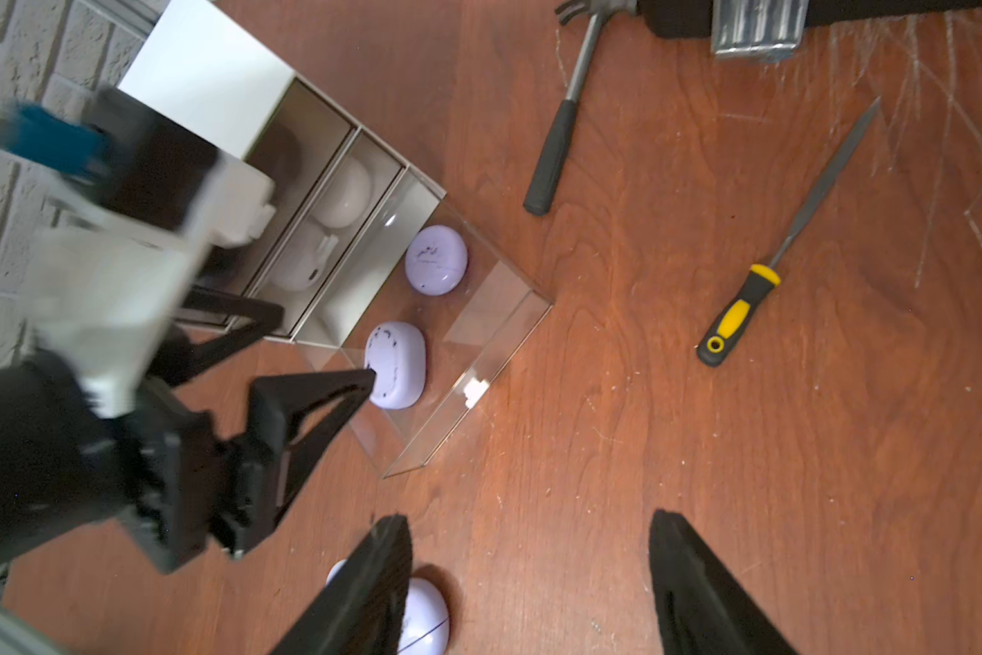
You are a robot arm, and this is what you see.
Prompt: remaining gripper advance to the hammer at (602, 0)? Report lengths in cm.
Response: 31.1 centimetres.

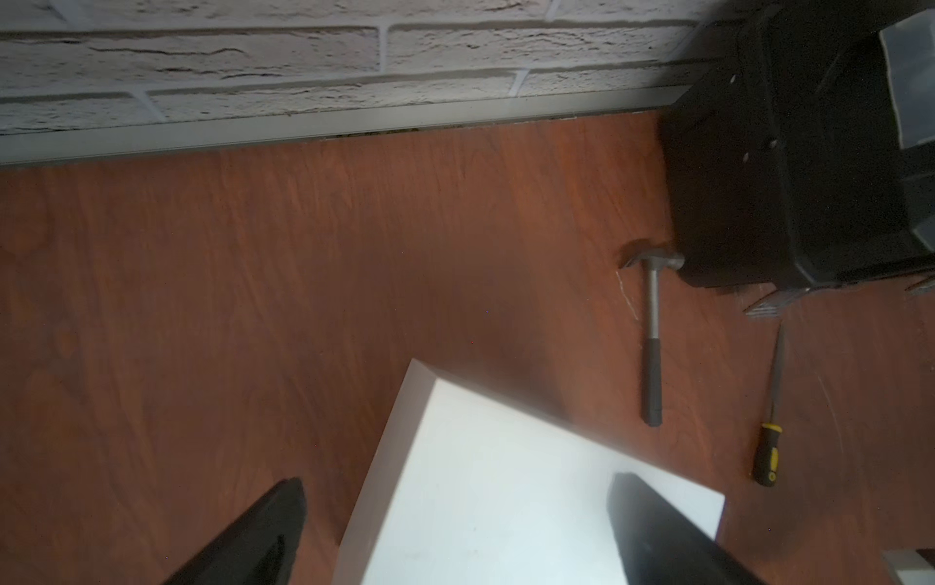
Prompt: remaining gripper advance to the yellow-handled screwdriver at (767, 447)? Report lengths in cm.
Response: 18.3 centimetres.

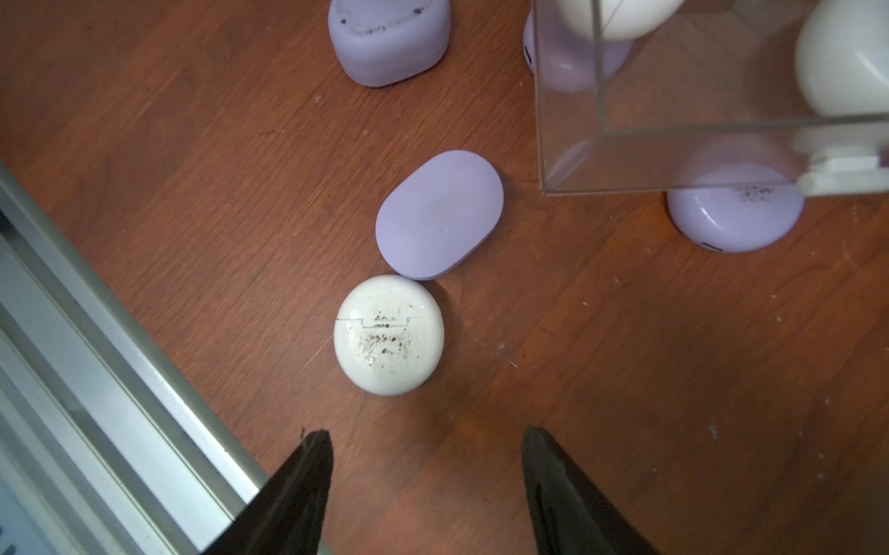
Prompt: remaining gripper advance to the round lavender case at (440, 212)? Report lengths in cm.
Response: 6.5 centimetres.

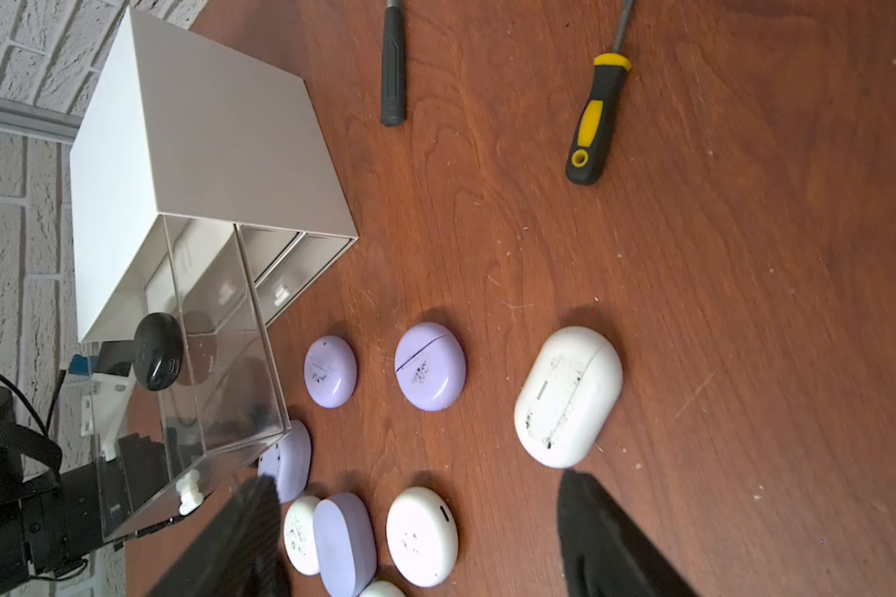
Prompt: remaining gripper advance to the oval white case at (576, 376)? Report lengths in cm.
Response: 10.2 centimetres.

